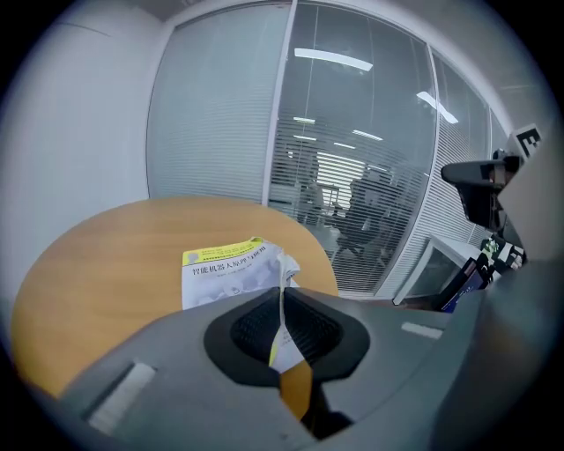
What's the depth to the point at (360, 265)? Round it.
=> 37in
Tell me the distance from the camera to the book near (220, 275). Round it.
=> 8in
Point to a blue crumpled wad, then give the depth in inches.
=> The camera can't see the blue crumpled wad from here.
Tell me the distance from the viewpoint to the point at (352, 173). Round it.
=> 27in
